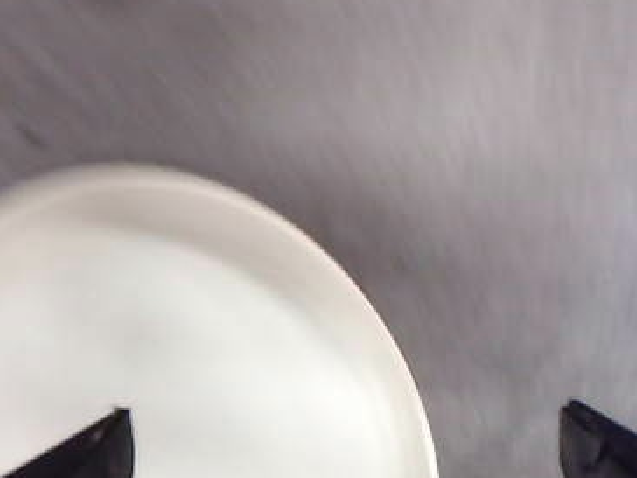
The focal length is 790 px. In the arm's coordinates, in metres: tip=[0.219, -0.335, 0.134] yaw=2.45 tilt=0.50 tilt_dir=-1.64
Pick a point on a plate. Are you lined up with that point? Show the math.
Plate: pixel (102, 288)
Spot straight below the gripper: (465, 374)
Error right in the picture ≈ -0.122 m
Error up in the picture ≈ 0.029 m
Picture right, in the arm's axes = (cos(yaw), sin(yaw)) = (cos(2.45), sin(2.45)) = (-0.770, 0.638)
Picture up, in the arm's axes = (-sin(yaw), cos(yaw)) = (-0.638, -0.770)
Move = error right × picture right + error up × picture up = -0.122 × (-0.770, 0.638) + 0.029 × (-0.638, -0.770) = (0.075, -0.100) m
Goal = tip + move = (0.219, -0.335) + (0.075, -0.100) = (0.294, -0.435) m
Distance to move = √(0.075² + (-0.100)²) = 0.125 m
Lined up (within 0.02 m)? 0.125 ≥ 0.02, so no
